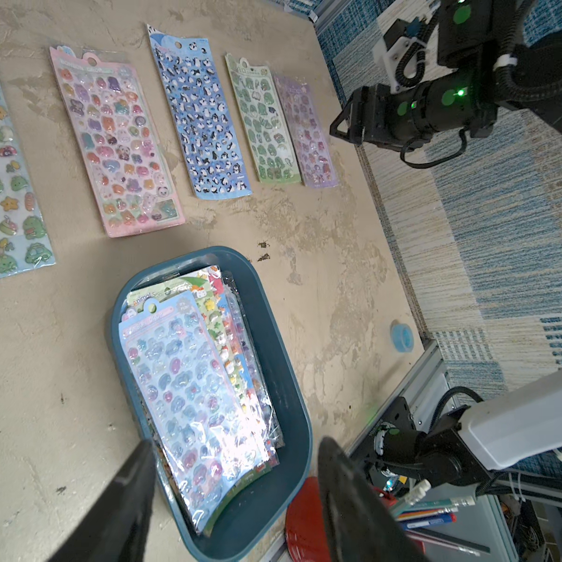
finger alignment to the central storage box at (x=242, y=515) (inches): right by 0; down by 9
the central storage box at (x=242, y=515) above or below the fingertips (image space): below
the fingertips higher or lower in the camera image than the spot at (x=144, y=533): higher
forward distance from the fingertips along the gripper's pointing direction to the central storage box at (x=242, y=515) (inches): 4
